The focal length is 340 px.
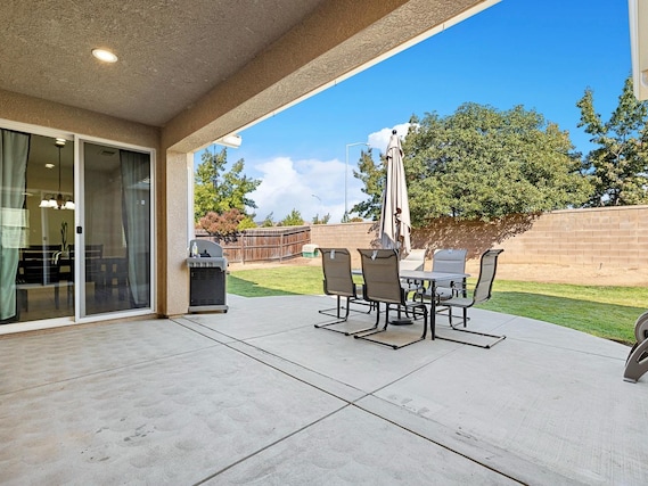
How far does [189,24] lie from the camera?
8.82 ft

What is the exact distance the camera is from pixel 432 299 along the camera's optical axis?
12.5ft

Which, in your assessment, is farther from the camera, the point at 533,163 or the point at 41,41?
the point at 533,163

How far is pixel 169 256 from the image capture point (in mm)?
5050

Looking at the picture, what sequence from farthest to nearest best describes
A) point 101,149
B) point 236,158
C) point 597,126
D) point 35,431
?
point 236,158 → point 597,126 → point 101,149 → point 35,431

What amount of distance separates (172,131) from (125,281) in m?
2.31

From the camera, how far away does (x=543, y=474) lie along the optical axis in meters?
1.63

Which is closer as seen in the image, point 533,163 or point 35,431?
point 35,431

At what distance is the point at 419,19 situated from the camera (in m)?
2.24

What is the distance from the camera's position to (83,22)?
2.64m

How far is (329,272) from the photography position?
458 cm

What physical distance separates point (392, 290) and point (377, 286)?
226 millimetres

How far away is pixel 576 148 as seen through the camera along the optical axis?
1435 cm

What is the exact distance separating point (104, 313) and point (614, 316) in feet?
25.0

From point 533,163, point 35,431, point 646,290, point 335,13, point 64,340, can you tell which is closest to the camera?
point 35,431

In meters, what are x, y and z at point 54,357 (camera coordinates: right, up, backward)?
(-2.62, -1.11, -3.22)

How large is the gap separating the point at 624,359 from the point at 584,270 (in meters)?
7.36

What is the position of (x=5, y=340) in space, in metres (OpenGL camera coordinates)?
(-3.67, -1.13, -3.82)

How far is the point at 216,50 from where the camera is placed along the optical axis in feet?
10.1

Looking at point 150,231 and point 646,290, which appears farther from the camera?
point 646,290

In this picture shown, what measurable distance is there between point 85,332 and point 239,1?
13.4 feet

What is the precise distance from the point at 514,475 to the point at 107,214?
5.32m

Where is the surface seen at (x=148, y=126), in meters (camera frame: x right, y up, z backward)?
(-2.65, 1.76, -5.05)
